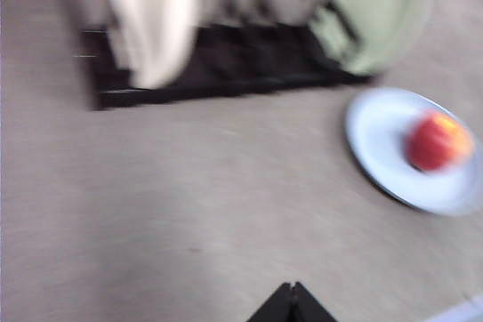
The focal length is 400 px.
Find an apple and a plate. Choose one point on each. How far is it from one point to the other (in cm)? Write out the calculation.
Apple: at (436, 141), depth ≈ 51.1 cm
Plate: at (384, 142), depth ≈ 55.8 cm
Offset in the image plane ≈ 5.4 cm
Depth offset = 55.8 - 51.1 = 4.7 cm
Total distance = √(offset in the image plane² + depth offset²) = √(5.4² + 4.7²) = 7.2 cm
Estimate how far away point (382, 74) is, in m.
0.634
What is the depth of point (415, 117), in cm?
59.9
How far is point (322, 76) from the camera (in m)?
0.569
